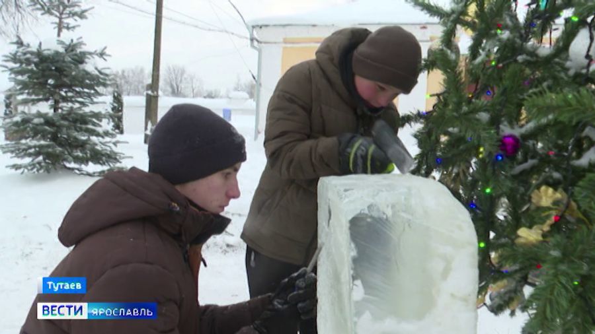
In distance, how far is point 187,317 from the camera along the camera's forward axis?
145 centimetres

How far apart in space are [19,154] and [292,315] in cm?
670

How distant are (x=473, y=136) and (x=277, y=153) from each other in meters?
0.87

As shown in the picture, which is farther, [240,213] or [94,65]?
[94,65]

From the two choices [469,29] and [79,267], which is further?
[469,29]

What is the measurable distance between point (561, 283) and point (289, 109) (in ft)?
3.95

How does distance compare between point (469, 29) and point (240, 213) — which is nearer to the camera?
point (469, 29)

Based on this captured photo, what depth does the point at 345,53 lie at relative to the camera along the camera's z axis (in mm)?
1918

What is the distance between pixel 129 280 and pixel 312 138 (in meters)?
0.95

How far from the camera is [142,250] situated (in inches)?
48.9

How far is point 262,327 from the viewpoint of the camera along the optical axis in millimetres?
1877

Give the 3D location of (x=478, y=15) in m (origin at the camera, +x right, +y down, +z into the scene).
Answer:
(0.51, -0.43, 1.41)

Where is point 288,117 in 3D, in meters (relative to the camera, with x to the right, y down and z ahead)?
(-0.03, -0.19, 1.89)

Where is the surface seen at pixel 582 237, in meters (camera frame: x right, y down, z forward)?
(0.53, 0.13, 0.93)

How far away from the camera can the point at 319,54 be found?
6.50ft

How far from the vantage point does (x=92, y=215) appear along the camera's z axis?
129 centimetres

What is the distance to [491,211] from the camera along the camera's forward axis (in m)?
1.31

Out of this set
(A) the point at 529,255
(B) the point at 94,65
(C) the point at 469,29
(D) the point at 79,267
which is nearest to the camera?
(A) the point at 529,255

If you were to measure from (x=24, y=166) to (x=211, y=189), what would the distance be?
6.75m

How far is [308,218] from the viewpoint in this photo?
2006 millimetres

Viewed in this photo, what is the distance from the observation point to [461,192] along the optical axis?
145cm

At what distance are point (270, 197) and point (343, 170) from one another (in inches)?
19.7

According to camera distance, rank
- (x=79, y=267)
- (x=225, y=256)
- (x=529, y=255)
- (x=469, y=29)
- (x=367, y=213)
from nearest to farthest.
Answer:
(x=367, y=213)
(x=529, y=255)
(x=79, y=267)
(x=469, y=29)
(x=225, y=256)
